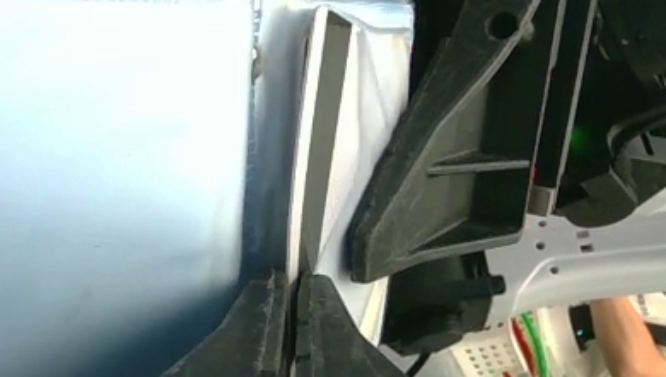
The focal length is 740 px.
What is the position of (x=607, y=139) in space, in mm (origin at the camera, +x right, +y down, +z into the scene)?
(120, -22, 331)

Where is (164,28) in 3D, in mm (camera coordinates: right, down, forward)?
(-28, -26, 120)

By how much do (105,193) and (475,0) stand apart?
0.127 meters

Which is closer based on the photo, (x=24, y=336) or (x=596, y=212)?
(x=24, y=336)

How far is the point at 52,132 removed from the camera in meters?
0.112

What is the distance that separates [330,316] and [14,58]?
0.061 m

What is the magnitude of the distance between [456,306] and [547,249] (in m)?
0.072

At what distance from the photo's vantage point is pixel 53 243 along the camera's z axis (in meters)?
0.115

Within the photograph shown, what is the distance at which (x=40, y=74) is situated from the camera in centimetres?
10.9

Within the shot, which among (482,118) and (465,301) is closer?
(482,118)

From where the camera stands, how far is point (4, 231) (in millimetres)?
111

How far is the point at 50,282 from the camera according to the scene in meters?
0.116

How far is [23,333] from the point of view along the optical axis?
0.116 metres

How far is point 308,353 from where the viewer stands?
9.6 cm

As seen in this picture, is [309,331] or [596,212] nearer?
[309,331]

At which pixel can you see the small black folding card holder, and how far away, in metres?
(70, 190), 0.115 metres

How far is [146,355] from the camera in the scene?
0.129 m

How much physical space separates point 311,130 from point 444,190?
0.243 ft
